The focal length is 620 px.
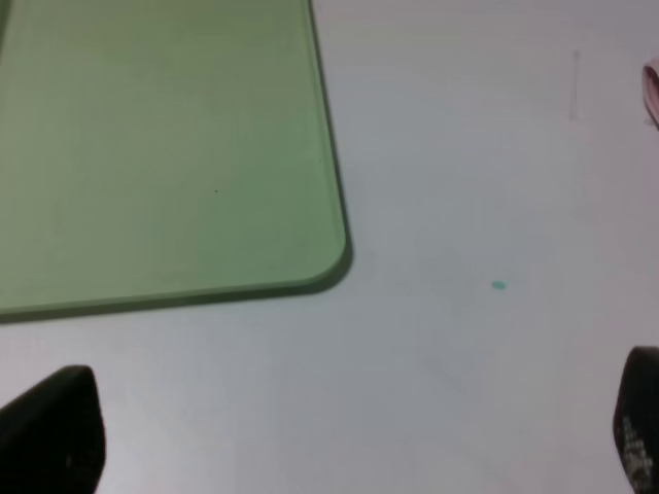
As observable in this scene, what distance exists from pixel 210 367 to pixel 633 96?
1.275ft

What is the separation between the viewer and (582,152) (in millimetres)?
469

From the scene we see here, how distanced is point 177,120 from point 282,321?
19.1 cm

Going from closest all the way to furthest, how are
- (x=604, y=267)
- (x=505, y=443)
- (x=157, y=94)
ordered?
(x=505, y=443) < (x=604, y=267) < (x=157, y=94)

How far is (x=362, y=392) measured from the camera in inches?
14.41

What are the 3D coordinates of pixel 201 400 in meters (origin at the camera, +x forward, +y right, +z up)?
(0.363, -0.073, -0.090)

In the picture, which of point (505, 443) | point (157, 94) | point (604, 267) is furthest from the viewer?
point (157, 94)

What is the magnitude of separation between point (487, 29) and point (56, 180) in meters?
0.375

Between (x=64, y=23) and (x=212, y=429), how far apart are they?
38.8 centimetres

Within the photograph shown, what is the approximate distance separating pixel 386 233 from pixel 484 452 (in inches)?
6.06

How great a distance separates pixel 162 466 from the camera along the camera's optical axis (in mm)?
342

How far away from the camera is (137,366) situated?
374mm

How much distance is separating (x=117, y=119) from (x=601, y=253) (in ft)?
1.193

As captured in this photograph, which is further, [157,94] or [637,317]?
[157,94]

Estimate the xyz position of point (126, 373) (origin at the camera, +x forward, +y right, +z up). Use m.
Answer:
(0.372, -0.119, -0.076)

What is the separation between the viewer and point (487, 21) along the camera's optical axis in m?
0.556

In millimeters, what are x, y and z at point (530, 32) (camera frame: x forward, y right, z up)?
(548, 175, 184)

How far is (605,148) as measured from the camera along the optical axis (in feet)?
1.548

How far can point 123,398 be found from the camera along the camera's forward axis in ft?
1.192

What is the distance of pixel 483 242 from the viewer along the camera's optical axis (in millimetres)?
425

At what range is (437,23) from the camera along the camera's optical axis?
0.555 meters

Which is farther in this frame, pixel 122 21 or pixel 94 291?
pixel 122 21

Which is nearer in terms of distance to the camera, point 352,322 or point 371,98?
point 352,322
